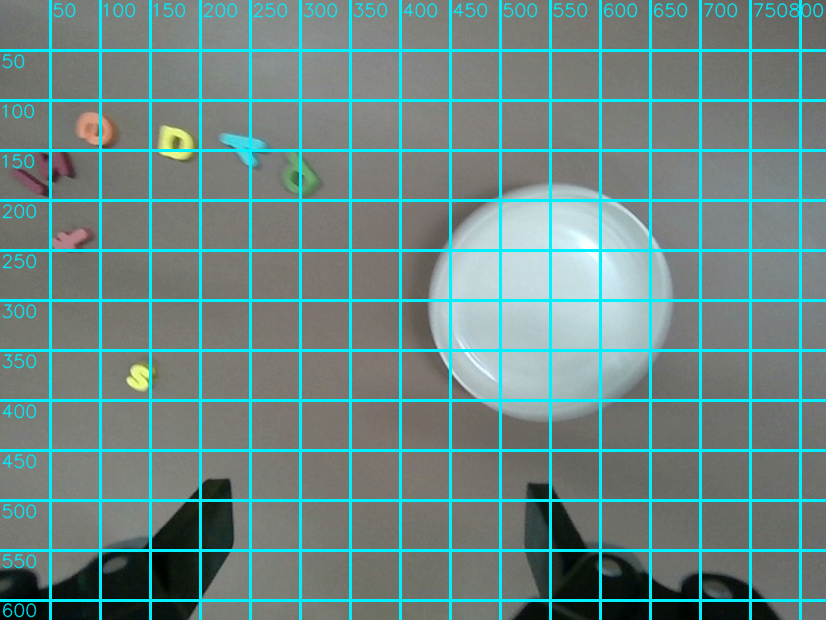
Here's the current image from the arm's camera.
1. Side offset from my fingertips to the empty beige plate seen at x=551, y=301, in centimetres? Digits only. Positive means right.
+13.1
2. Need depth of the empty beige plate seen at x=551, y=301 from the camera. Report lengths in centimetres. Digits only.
43.3
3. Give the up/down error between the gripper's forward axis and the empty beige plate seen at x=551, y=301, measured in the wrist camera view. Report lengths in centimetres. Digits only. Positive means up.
+3.7
